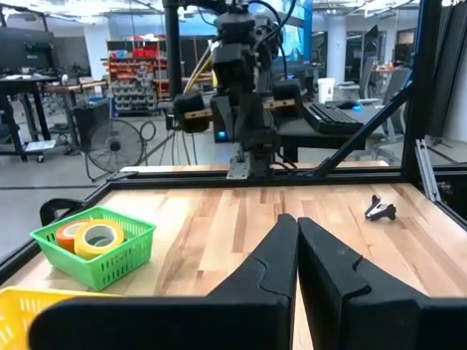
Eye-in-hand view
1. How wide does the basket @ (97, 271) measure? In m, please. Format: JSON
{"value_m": 0.15}
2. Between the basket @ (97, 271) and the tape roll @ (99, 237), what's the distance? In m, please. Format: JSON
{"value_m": 0.07}
